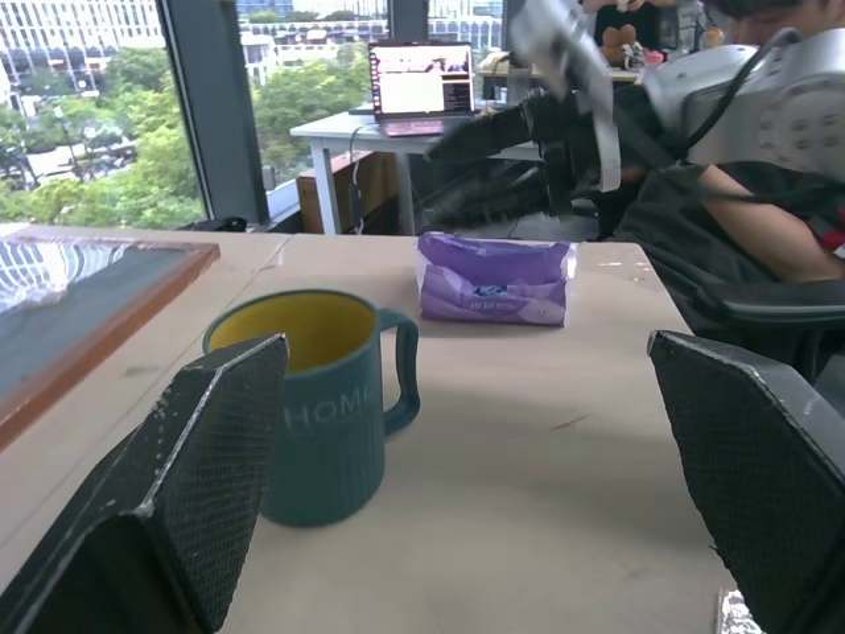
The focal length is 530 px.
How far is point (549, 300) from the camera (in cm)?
40.7
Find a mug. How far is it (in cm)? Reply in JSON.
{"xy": [317, 395], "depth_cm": 21.5}
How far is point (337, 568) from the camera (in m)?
0.23
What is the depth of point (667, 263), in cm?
86.8
